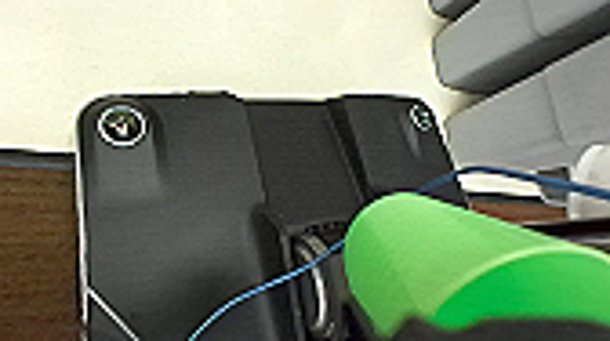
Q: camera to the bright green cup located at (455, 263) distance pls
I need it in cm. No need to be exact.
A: 14 cm
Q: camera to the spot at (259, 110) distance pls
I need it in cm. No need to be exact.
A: 56 cm
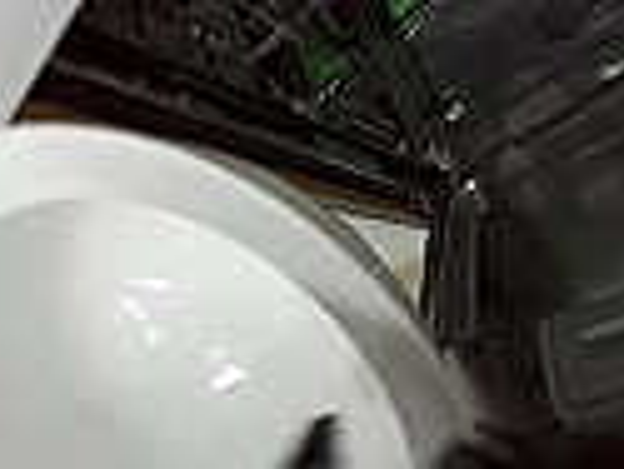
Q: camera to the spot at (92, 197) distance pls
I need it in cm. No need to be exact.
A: 11 cm
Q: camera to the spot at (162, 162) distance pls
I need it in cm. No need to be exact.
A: 10 cm
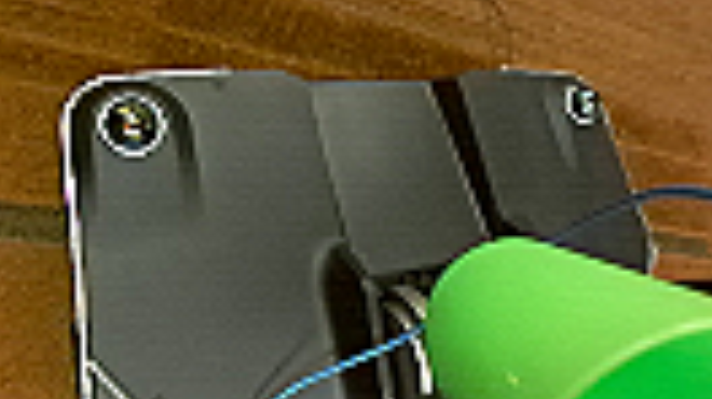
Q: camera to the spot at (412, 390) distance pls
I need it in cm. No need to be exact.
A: 36 cm
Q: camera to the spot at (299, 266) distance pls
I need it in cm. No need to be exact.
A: 44 cm
